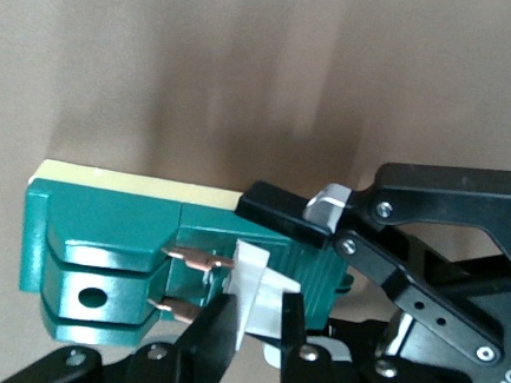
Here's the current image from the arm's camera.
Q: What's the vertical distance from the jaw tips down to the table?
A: The fingertips are 3.8 cm off the table.
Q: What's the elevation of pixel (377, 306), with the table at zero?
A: Relative to the table, the height of pixel (377, 306) is 0.0 cm.
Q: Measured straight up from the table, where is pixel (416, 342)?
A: Pixel (416, 342) is 5.2 cm above the table.
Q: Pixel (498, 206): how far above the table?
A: Pixel (498, 206) is 5.8 cm above the table.
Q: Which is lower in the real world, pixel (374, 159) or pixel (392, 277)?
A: Of pixel (374, 159) and pixel (392, 277), pixel (374, 159) is lower.
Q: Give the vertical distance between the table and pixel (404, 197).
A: Relative to the table, the height of pixel (404, 197) is 4.5 cm.
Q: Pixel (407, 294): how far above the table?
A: Measured up from the table, pixel (407, 294) is at 5.2 cm.
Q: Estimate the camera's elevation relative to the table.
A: The camera is 16.8 cm above the table.
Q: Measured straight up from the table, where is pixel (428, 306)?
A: Relative to the table, the height of pixel (428, 306) is 5.6 cm.
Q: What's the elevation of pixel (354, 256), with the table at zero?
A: Relative to the table, the height of pixel (354, 256) is 4.0 cm.
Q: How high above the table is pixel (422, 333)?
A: Measured up from the table, pixel (422, 333) is at 5.3 cm.
